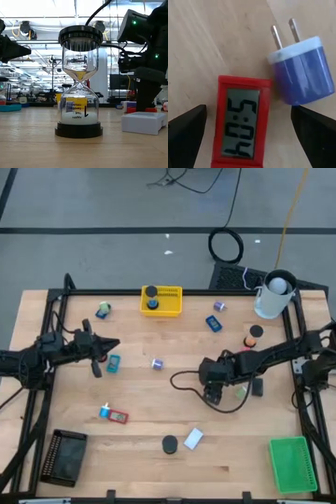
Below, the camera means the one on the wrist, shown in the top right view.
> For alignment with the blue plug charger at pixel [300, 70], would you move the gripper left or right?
right
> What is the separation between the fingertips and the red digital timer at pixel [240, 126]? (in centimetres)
1.4 centimetres
